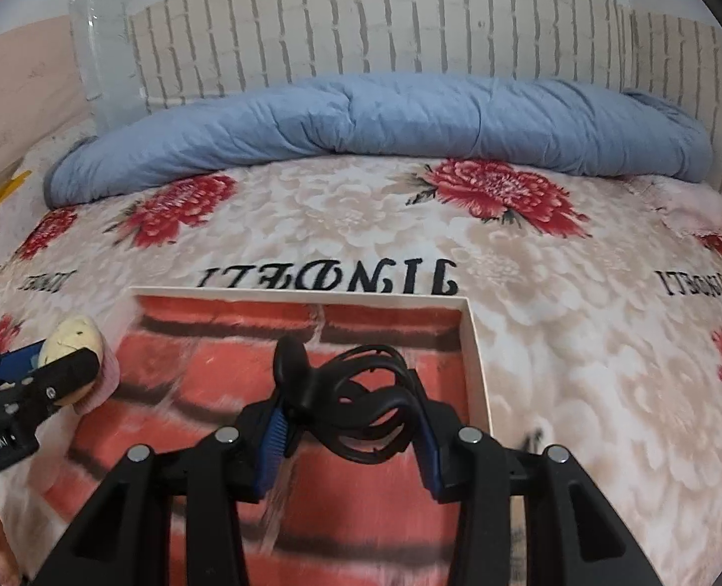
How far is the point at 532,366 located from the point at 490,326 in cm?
5.2

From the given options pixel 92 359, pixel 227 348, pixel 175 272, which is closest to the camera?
pixel 92 359

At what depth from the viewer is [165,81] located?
0.73 m

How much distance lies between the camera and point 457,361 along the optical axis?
0.724ft

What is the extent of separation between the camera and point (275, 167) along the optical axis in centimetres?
54.4

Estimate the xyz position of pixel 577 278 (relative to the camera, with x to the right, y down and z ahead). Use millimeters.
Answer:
(234, -16, 272)

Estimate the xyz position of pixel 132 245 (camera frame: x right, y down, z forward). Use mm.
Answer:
(-360, -76, 384)

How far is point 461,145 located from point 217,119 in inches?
19.63

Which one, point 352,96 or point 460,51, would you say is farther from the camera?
point 460,51

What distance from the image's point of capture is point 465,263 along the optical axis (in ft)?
0.99

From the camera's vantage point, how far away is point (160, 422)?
18.4cm

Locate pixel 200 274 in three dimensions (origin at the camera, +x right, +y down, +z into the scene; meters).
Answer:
(-0.185, -0.022, 0.319)

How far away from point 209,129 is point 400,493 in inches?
26.85

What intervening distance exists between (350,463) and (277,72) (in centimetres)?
103.4

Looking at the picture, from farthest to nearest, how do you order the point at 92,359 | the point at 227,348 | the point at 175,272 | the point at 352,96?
the point at 352,96 > the point at 175,272 > the point at 227,348 > the point at 92,359

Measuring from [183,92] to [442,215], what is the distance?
102.8 cm

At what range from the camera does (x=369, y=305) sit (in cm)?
24.1

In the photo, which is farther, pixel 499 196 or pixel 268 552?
pixel 499 196

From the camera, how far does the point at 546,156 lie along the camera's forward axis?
482mm

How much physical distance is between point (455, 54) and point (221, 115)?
2.329 ft

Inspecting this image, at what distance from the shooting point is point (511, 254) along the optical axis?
30.5cm

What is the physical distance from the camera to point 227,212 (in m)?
0.43

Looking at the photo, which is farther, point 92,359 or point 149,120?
point 149,120
